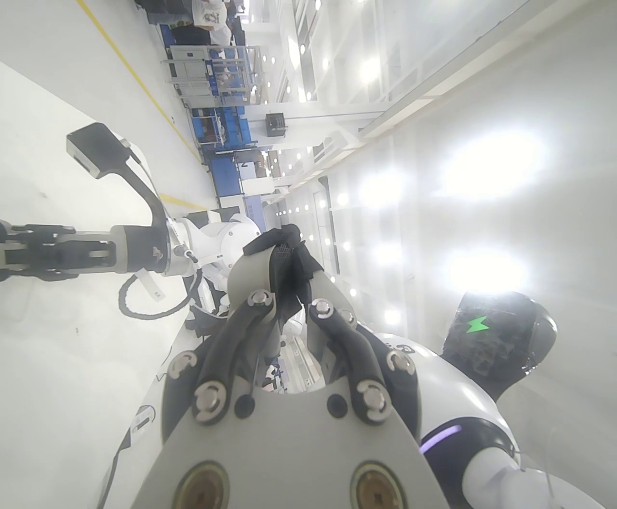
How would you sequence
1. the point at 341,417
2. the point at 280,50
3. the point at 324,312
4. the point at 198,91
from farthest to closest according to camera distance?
1. the point at 280,50
2. the point at 198,91
3. the point at 324,312
4. the point at 341,417

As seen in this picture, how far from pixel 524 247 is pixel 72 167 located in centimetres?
321.5

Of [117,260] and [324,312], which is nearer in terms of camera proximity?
[324,312]

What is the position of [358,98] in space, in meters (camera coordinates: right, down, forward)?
(1.288, -3.234, 4.488)

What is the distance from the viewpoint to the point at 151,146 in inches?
100.58

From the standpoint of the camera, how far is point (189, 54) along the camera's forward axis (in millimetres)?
4106

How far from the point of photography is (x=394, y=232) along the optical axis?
3968mm

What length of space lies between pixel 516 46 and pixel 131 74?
148.06 inches

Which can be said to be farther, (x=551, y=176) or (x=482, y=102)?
(x=482, y=102)

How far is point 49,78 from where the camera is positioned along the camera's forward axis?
1.209 meters

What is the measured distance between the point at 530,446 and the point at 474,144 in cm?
386.3

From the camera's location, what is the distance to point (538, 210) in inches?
78.05

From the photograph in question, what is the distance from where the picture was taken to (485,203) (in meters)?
2.360

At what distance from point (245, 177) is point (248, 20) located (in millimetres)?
3647

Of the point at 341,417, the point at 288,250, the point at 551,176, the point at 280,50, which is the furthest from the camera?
the point at 280,50

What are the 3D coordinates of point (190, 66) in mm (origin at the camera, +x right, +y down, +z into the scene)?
(-2091, -3650, 4213)

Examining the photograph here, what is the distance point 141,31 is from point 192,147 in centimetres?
188.6

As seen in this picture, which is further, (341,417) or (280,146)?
(280,146)

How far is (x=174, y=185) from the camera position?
10.148 feet

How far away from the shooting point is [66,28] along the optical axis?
4.610 ft

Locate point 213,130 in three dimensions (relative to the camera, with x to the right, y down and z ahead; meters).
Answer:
(-1.982, -2.927, 5.130)

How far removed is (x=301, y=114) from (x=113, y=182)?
16.240ft

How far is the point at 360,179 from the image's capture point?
4.856 meters
